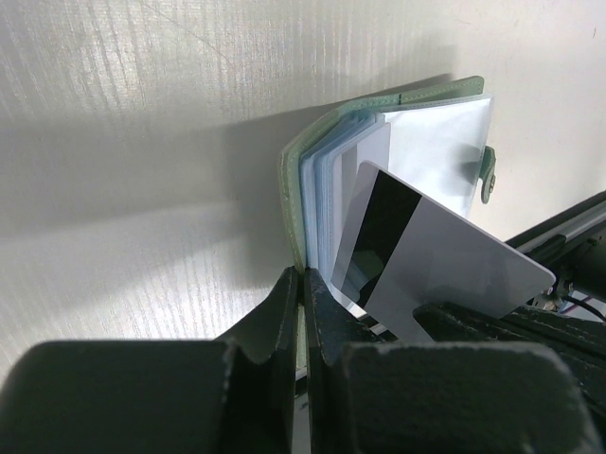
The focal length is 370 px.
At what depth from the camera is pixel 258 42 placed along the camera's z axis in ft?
0.458

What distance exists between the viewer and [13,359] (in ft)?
0.436

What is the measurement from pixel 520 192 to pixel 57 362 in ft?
1.153

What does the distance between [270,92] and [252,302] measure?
10.0 cm

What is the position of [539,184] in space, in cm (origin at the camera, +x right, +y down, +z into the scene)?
(21.0, -4.3, 33.1)

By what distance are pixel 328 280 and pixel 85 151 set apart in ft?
0.325

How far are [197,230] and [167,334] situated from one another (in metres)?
0.051

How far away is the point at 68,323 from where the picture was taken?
5.47 inches

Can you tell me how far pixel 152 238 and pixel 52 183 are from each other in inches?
1.54

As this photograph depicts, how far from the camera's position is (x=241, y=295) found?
0.600ft

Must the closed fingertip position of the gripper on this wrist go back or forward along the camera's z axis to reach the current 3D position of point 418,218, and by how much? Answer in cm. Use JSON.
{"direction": "back", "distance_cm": 4.2}

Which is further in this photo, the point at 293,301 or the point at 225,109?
the point at 225,109

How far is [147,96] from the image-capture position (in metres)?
0.125

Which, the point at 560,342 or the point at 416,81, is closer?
the point at 560,342

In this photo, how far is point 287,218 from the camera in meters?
0.136

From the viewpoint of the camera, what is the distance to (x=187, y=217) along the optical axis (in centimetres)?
15.0

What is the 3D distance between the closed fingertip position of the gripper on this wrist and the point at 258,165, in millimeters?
51

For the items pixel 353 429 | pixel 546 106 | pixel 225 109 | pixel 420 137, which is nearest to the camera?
pixel 353 429

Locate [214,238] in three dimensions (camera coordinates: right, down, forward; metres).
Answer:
(-0.040, 0.003, 0.162)

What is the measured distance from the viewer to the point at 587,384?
0.090 m

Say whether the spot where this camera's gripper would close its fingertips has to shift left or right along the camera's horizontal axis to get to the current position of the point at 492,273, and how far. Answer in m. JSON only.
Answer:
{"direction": "right", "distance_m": 0.053}

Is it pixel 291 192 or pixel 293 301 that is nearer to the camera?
pixel 293 301

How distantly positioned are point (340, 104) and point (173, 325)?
0.416ft

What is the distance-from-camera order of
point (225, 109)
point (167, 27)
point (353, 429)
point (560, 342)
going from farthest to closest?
point (225, 109) → point (167, 27) → point (560, 342) → point (353, 429)

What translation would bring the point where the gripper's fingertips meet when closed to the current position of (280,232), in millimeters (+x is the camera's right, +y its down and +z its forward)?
(-10, -18, 32)

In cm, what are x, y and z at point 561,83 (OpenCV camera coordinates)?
(19.7, -11.5, 28.3)

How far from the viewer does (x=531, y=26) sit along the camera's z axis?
0.770ft
